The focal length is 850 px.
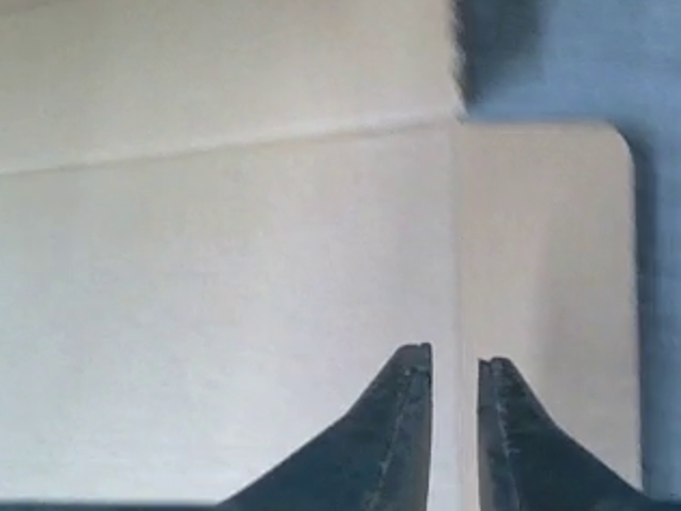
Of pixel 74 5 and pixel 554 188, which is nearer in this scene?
pixel 554 188

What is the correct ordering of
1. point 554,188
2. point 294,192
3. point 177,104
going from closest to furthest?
point 554,188 → point 294,192 → point 177,104

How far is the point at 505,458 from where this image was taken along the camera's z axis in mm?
94

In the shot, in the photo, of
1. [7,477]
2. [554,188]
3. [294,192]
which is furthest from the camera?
[7,477]

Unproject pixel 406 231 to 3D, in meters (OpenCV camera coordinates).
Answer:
(0.019, -0.007, 0.241)

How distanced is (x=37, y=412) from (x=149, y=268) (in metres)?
0.07

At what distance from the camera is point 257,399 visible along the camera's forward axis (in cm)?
26.0

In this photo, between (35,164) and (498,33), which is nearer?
(498,33)

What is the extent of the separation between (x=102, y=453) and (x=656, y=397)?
18.0 cm

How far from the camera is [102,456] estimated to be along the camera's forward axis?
0.943 feet

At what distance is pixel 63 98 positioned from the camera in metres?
0.31

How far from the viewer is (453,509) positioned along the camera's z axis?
0.744ft

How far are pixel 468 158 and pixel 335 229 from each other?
4.6 centimetres

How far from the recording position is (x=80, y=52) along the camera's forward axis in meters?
0.31

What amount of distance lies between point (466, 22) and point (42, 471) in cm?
20.4

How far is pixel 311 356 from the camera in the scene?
0.828ft

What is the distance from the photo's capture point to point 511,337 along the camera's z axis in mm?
222

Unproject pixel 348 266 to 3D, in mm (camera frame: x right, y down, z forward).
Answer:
(3, 3, 249)

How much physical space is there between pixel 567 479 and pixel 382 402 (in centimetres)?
3.5

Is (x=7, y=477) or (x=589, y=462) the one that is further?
(x=7, y=477)

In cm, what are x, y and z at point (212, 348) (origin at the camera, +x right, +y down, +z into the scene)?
(-3.9, 2.9, 27.0)

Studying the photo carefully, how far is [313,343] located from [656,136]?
0.373 feet

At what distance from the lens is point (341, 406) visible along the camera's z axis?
0.25 metres
